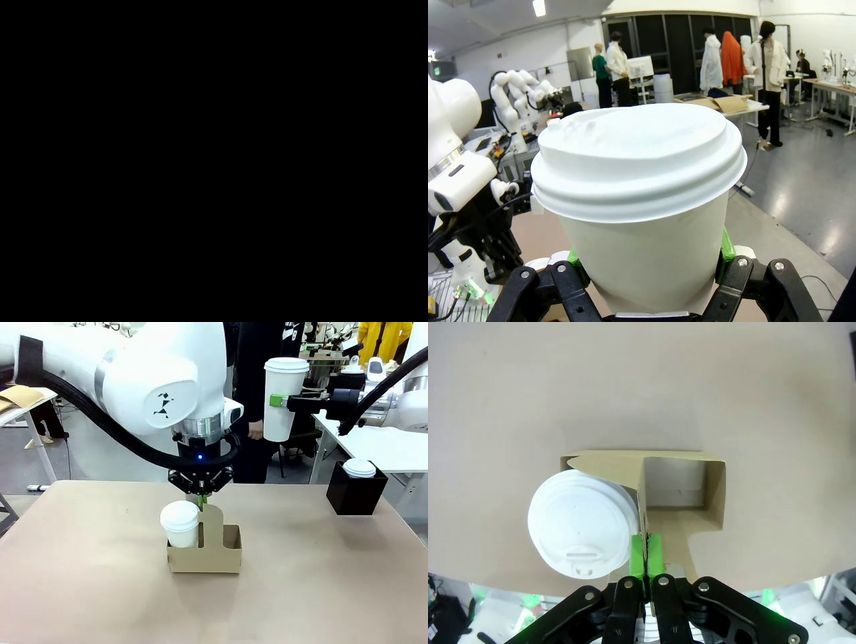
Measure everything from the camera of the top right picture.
Along the camera's viewing axis, the point at column 729, row 53 is 4.07 m out.
Seen from the camera, the point at column 648, row 70 lies at a depth of 4.95 m.
The cup @ column 640, row 195 and the point at column 658, row 39 differ in depth, and the closer of them is the cup @ column 640, row 195.
The distance between the camera and the point at column 763, row 62 comes out to 2.58 m.
In this image, the depth of the point at column 798, row 22 is roughly 4.33 m.
The point at column 650, row 29 is at a depth of 5.55 m.
The point at column 605, row 61 lies at roughly 4.07 m from the camera.
